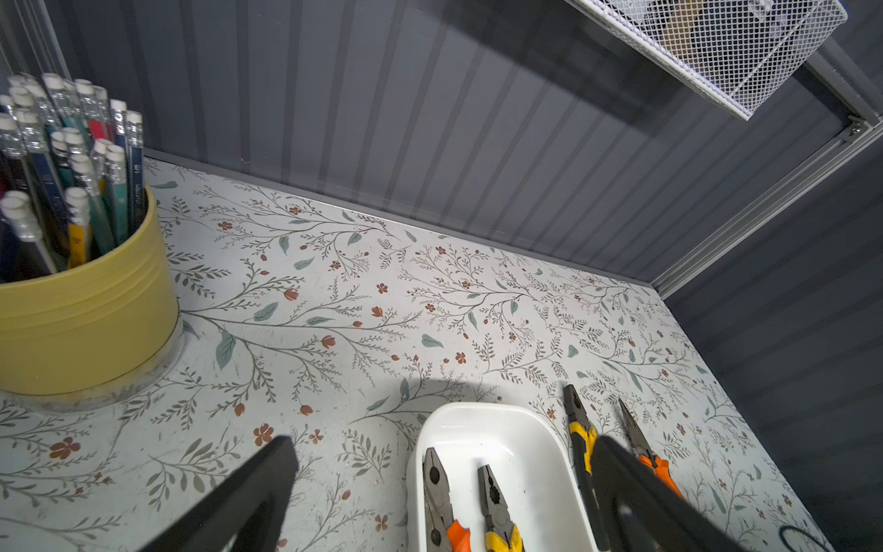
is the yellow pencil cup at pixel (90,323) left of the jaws yep
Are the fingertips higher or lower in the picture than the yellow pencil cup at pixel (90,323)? In the picture, the fingertips appear lower than the yellow pencil cup at pixel (90,323).
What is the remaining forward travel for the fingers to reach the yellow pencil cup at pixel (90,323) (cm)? 9.1 cm or so.
